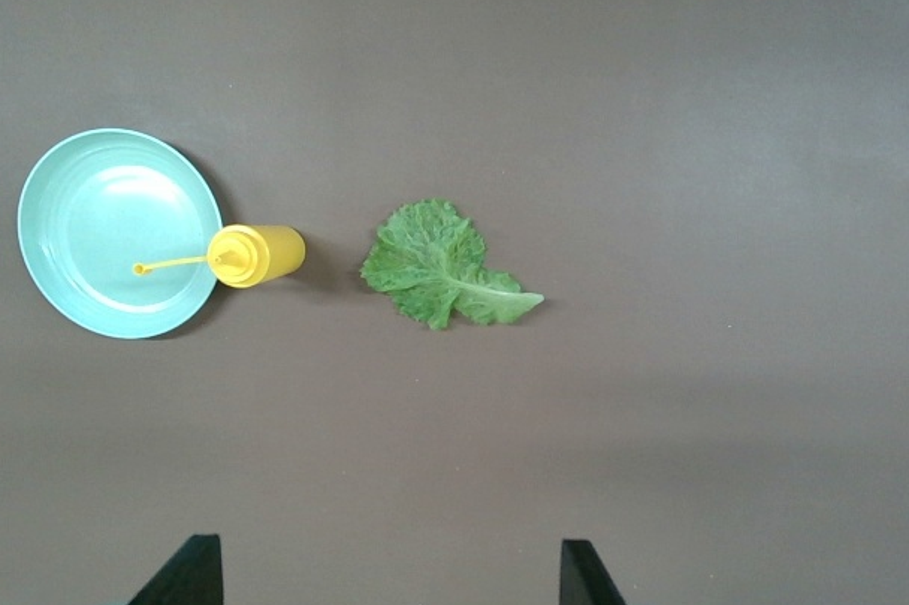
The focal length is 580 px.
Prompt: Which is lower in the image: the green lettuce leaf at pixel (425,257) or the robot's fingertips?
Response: the robot's fingertips

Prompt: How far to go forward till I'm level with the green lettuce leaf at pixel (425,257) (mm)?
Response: 411 millimeters

